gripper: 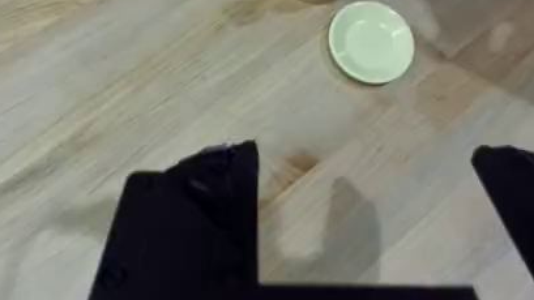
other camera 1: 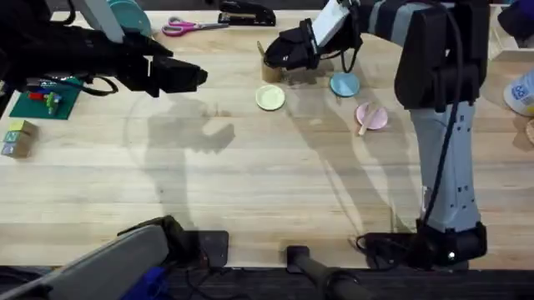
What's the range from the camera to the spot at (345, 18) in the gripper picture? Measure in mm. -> 424 mm
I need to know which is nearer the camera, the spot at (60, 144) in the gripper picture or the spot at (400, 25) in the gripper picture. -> the spot at (60, 144) in the gripper picture
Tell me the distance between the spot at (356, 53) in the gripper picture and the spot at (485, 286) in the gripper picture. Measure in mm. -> 224 mm
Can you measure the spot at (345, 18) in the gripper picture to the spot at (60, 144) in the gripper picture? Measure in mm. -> 264 mm
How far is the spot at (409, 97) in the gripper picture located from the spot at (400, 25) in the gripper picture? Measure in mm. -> 66 mm
